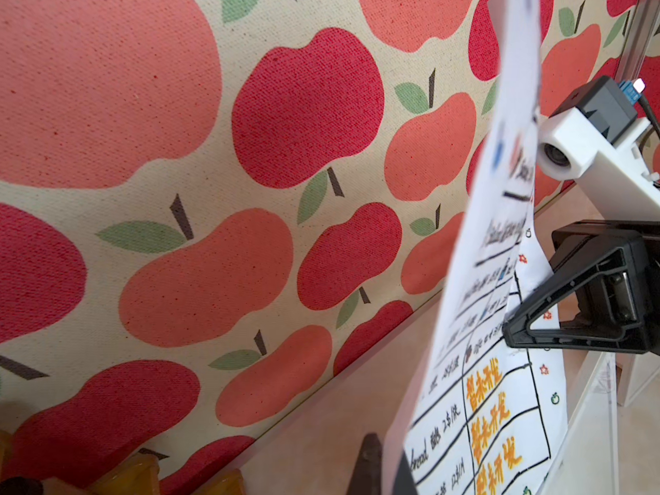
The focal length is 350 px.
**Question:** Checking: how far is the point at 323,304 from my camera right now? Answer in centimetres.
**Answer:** The camera is 50.6 cm from the point at 323,304.

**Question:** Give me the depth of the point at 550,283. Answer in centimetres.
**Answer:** About 18.2 cm from the camera.

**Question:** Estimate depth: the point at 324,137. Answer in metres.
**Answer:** The camera is 0.392 m from the point at 324,137.

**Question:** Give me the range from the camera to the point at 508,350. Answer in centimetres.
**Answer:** The depth is 18.1 cm.

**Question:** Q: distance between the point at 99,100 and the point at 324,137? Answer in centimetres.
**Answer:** About 19.5 cm.

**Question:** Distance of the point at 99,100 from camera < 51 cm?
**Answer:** yes

